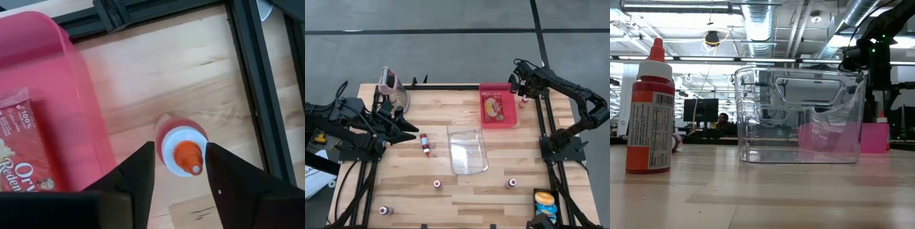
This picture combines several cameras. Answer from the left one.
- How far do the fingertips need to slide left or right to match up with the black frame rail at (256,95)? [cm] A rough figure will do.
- To line the gripper up with the black frame rail at (256,95), it needs to move 8cm right.
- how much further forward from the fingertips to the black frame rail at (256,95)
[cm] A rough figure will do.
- The fingertips would come level with the black frame rail at (256,95) after a forward move of 10cm.
